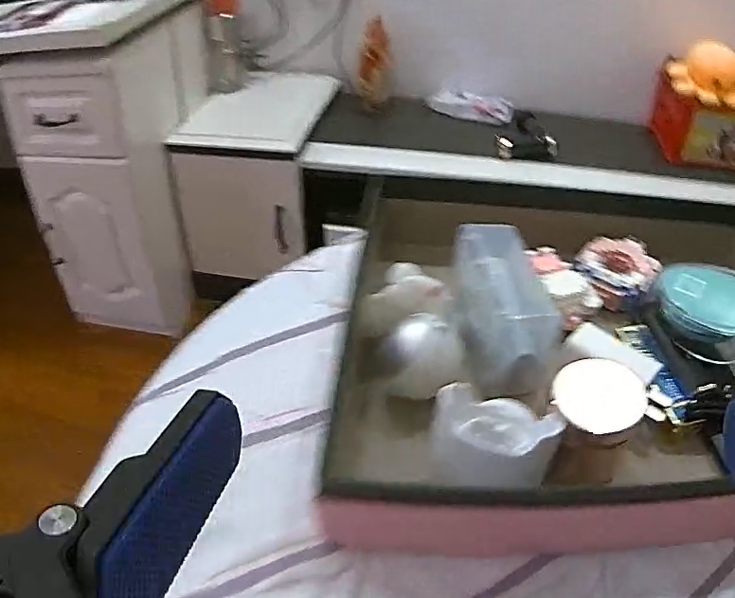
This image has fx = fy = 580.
From the camera's viewpoint, the closer of point <678, 425> and point <562, 128> is point <678, 425>.
The camera's distance to point <259, 448> comes out to 29.4 centimeters.
Looking at point <29, 367> and point <523, 493>, the one further back is point <29, 367>.
From the viewpoint of this photo, point <28, 427> is 114.0 centimeters away.
The depth of point <329, 172> is 116.2 centimeters.
The segment joining point <562, 128> and point <678, 425> has a length of 114.3 centimeters.
